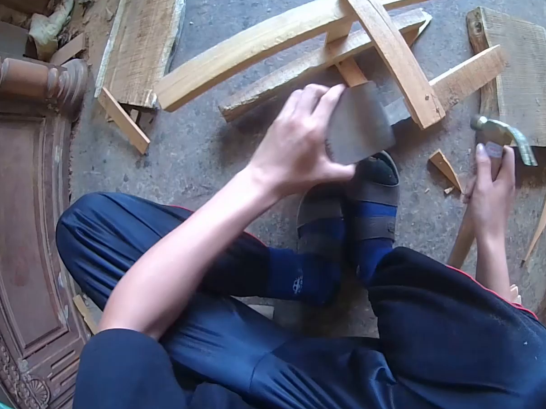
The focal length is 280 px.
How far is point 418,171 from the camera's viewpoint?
1.728ft

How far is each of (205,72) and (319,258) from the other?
0.352 metres

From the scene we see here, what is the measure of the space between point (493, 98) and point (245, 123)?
551 mm

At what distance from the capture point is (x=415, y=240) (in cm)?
55.2

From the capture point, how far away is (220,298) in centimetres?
40.5

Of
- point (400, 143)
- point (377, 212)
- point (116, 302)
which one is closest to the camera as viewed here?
point (116, 302)

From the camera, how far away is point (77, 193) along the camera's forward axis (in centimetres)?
61.0

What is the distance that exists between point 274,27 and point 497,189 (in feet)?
1.179

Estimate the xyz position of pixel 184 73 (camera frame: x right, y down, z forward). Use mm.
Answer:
(-116, -156, 305)

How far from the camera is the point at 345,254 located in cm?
50.6

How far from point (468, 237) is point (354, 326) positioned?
13.17 inches

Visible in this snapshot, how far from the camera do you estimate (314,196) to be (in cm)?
54.0

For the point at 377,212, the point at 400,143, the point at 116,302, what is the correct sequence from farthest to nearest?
the point at 400,143 → the point at 377,212 → the point at 116,302

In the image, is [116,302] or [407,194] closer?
[116,302]

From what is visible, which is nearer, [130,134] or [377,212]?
[377,212]

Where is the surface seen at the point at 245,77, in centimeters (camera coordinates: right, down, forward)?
(-6.5, -25.9, 53.3)

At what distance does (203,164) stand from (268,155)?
290 millimetres

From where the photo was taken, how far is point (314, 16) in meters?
0.288

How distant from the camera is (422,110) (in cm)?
28.5

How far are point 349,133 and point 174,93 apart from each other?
0.749ft

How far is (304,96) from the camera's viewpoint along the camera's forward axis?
0.302m

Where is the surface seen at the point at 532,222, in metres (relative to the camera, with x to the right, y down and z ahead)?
(0.696, 0.065, 0.511)
